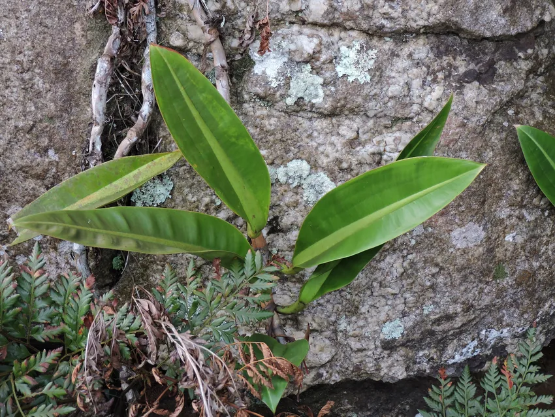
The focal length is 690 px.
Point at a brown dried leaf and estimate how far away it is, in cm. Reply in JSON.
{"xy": [264, 35], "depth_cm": 45.5}
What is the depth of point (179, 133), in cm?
40.9
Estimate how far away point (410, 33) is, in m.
0.49
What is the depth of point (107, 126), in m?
0.48
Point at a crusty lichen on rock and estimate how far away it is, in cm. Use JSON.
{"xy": [153, 191], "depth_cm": 48.2}
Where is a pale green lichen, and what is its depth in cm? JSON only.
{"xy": [302, 179], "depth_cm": 48.3}
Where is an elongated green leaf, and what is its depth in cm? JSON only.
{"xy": [144, 231], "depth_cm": 40.0}
